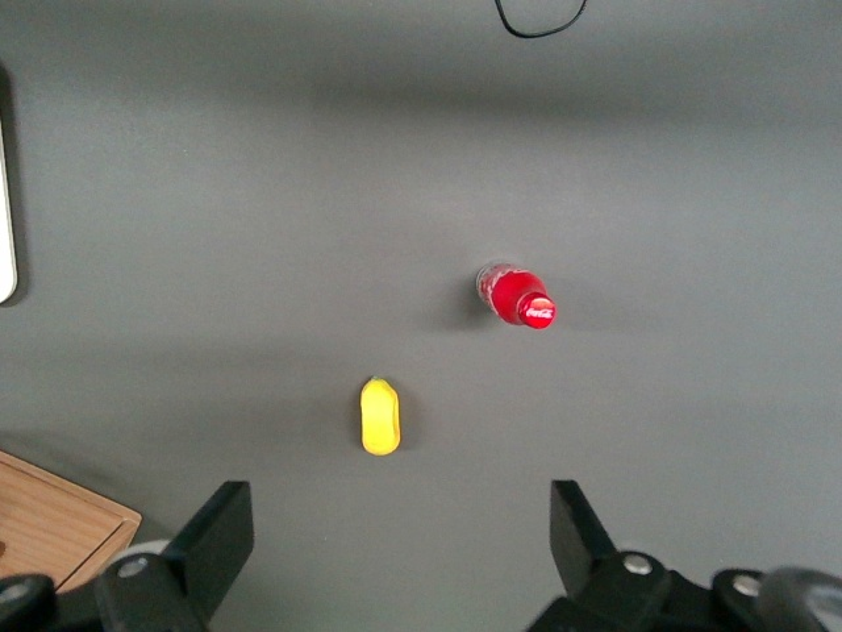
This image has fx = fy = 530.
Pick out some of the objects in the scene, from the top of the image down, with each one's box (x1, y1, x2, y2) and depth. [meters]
- red soda bottle: [476, 262, 557, 329]; 0.460 m
- yellow block: [360, 377, 400, 456]; 0.567 m

